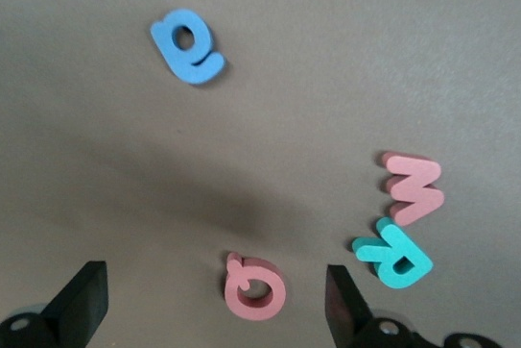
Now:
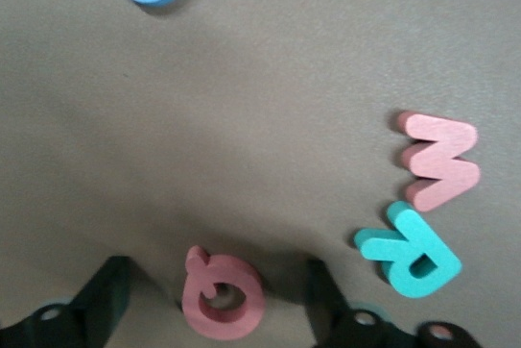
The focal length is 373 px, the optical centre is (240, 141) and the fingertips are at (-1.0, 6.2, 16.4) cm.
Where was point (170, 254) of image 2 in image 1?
[214, 257]
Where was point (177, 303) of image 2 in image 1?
[220, 292]
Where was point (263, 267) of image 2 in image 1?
[284, 266]
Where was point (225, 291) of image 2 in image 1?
[256, 284]
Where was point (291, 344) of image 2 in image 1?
[306, 323]
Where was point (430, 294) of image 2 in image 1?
[409, 286]
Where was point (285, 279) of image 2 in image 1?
[301, 275]
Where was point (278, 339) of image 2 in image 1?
[297, 321]
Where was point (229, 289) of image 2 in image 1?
[259, 283]
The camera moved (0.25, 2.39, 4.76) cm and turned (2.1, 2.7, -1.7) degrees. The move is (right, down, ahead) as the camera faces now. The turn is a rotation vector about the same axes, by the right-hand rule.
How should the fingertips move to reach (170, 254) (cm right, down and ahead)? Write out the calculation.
In image 1: (214, 257)
Lens distortion: small
With the camera's turn undone = (214, 257) rotated by (-2.1, -2.7, 1.7) degrees = (192, 272)
Parallax in x = 192 - 170 = 22 px
Pixels from centre = 192 - 240 = -48 px
Depth = (focal length * move right - pixels from centre * move ahead) / parallax = (373 * 0.25 - (-48) * 4.76) / 22 = (93.25 - (-228.48)) / 22 = 321.73 / 22 = 14.6 cm
Right of the camera = (x - centre x) * depth / focal length = (170 - 240) * 14.6 / 373 = -2.7 cm
Down from the camera = (y - centre y) * depth / focal length = (254 - 141) * 14.6 / 373 = 4.4 cm
From the fingertips = (right, down, depth) - fingertips = (-2.7, 4.4, 14.6) - (-1.0, 6.2, 16.4) = (-1.7, -1.8, -1.8) cm
Between the fingers? no
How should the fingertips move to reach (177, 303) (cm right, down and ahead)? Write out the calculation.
In image 1: (220, 292)
Lens distortion: small
With the camera's turn undone = (220, 292) rotated by (-2.1, -2.7, 1.7) degrees = (197, 308)
Parallax in x = 197 - 177 = 20 px
Pixels from centre = 197 - 240 = -43 px
Depth = (focal length * move right - pixels from centre * move ahead) / parallax = (373 * 0.25 - (-43) * 4.76) / 20 = (93.25 - (-204.68)) / 20 = 297.93 / 20 = 14.9 cm
Right of the camera = (x - centre x) * depth / focal length = (177 - 240) * 14.9 / 373 = -2.5 cm
Down from the camera = (y - centre y) * depth / focal length = (303 - 141) * 14.9 / 373 = 6.5 cm
From the fingertips = (right, down, depth) - fingertips = (-2.5, 6.5, 14.9) - (-1.0, 6.2, 16.4) = (-1.5, 0.3, -1.5) cm
Between the fingers? yes
